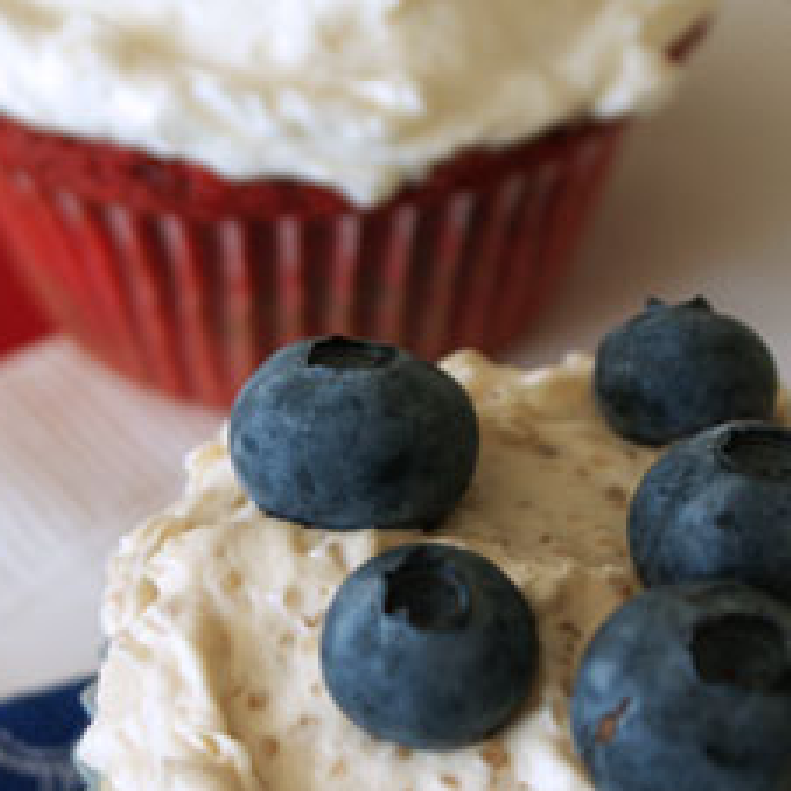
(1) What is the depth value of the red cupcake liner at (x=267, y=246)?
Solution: 31.6 centimetres
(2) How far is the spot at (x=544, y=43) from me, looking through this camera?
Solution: 30.8 centimetres
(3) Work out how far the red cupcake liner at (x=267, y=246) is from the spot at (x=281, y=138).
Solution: 2.0 centimetres
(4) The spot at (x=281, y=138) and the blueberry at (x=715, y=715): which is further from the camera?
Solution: the spot at (x=281, y=138)
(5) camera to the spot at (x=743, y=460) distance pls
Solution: 24.2 centimetres
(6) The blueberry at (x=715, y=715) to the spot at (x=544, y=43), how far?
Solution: 9.4 centimetres
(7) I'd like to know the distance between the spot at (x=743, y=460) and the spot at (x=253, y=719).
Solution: 3.8 centimetres
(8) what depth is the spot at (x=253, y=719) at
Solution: 24.5 centimetres
